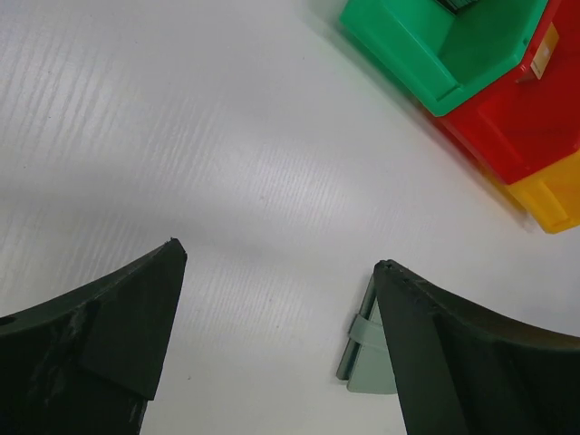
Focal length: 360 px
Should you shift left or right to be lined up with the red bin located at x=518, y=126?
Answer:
Right.
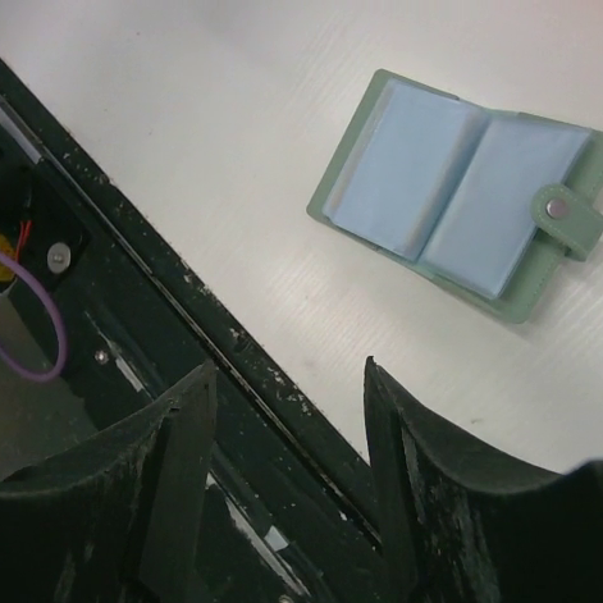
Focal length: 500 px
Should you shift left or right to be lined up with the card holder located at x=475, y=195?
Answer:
Right.
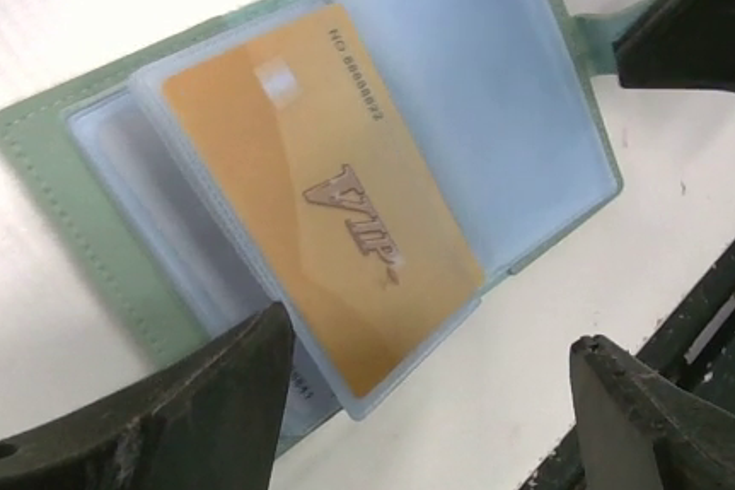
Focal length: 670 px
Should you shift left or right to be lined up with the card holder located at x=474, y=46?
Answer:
Right.
